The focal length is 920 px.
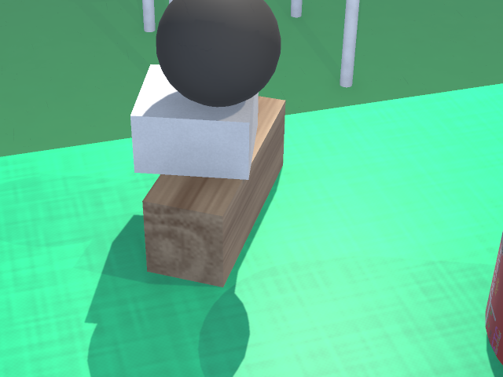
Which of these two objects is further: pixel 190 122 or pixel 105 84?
pixel 105 84

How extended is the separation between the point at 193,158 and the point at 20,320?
8.1 cm

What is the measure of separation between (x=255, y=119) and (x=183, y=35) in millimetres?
60

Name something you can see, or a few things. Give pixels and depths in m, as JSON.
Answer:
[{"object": "ball", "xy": [218, 49], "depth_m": 0.294}]

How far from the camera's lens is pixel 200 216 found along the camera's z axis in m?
0.312

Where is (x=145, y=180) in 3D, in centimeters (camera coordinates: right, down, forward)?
(-4.4, -0.3, 38.2)

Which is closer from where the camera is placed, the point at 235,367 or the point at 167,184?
the point at 235,367

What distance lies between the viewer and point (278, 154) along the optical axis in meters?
0.380

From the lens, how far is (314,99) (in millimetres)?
2002

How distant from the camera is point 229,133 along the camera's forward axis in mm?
317

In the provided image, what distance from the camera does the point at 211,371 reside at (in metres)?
0.294

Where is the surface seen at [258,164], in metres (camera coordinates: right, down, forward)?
(0.003, -0.009, 0.348)

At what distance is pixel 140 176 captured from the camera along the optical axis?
0.384 m

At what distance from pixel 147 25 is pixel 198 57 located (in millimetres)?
2007

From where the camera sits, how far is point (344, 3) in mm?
2425

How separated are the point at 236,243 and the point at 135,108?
6.1cm

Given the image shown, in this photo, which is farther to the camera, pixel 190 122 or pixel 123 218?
pixel 123 218

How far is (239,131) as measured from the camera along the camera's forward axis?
316mm
